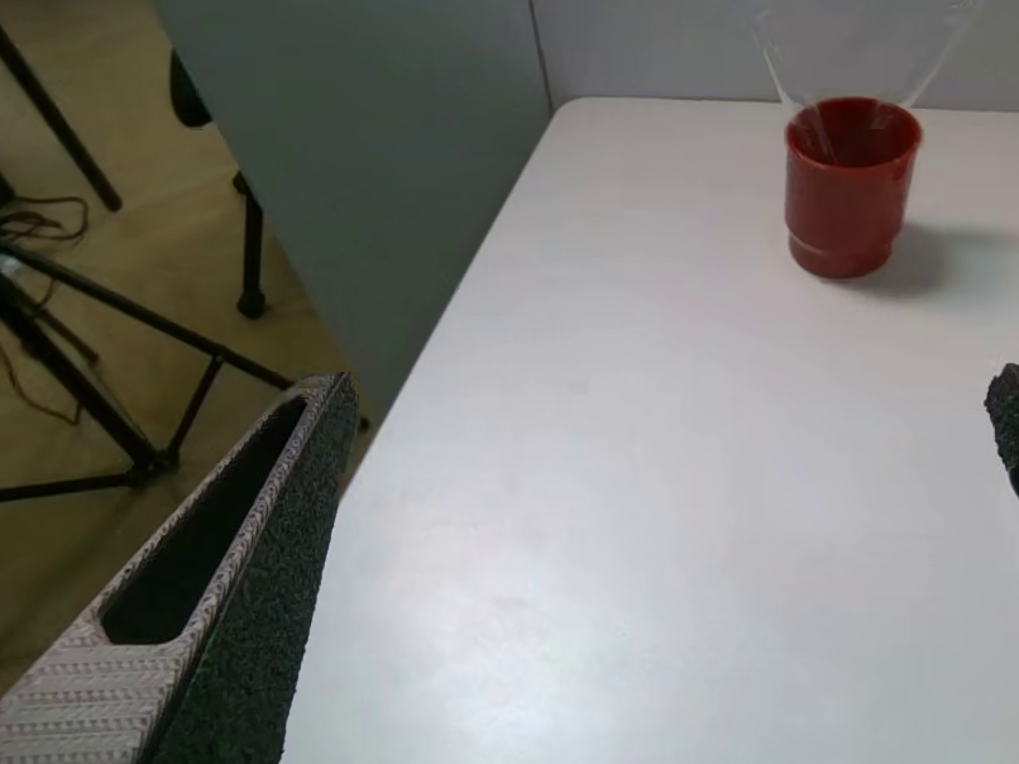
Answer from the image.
Suppose someone pokes the red cup so it slides right in the picture; does it go away from the centre or toward the centre of the frame?
[A] away from the centre
[B] toward the centre

A

Imagine wiping the image blank with a sideways stroke beginning at the right border. Does the red cup vanish ahead of the centre point?
[A] no
[B] yes

B

